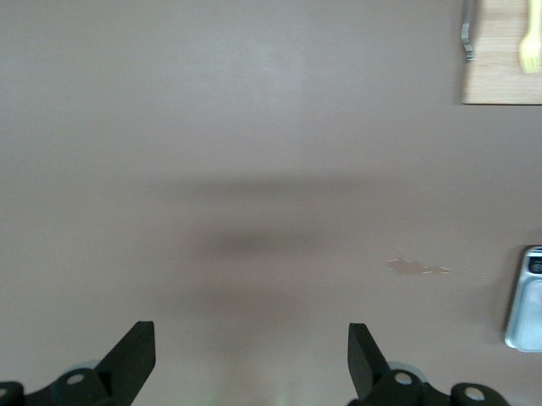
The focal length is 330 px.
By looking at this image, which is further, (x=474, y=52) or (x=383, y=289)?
(x=383, y=289)

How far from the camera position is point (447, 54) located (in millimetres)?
484

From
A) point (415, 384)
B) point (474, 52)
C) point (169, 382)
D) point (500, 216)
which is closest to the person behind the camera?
point (415, 384)

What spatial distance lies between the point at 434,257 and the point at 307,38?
1.384ft

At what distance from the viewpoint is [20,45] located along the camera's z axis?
47.0 centimetres

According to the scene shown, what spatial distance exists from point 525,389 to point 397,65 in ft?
2.256

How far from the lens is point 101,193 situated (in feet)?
1.752

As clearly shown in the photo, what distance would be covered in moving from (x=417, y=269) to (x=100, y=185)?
0.559 meters

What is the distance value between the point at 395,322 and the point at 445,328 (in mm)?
99

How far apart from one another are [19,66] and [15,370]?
21.71 inches

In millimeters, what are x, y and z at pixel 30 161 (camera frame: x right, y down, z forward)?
(-386, -73, 517)

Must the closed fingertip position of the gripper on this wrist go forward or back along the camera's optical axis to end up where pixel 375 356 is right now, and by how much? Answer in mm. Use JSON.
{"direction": "back", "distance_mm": 46}

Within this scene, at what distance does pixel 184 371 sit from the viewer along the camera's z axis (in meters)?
0.635

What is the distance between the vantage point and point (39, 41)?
470mm

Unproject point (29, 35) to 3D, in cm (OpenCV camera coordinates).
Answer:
(-35.0, -24.5, 46.7)

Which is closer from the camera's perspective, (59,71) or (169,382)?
(59,71)

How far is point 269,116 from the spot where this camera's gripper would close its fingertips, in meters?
0.396

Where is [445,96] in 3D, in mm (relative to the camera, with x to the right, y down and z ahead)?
(264, -170, 501)

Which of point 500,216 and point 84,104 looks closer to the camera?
point 84,104

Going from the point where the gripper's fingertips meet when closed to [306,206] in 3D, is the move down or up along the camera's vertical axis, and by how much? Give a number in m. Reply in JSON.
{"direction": "up", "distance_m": 0.062}

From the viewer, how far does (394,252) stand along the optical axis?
57.2 cm

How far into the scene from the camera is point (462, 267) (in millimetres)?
583

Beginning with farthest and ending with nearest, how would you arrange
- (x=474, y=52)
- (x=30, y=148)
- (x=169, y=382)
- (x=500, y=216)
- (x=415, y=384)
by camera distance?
(x=169, y=382)
(x=500, y=216)
(x=30, y=148)
(x=474, y=52)
(x=415, y=384)

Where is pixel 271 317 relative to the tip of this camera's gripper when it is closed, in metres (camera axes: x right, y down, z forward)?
(0.006, 0.142, 0.439)

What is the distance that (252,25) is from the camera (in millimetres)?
469

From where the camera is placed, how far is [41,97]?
49.1 centimetres

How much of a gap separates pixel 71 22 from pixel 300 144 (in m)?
0.372
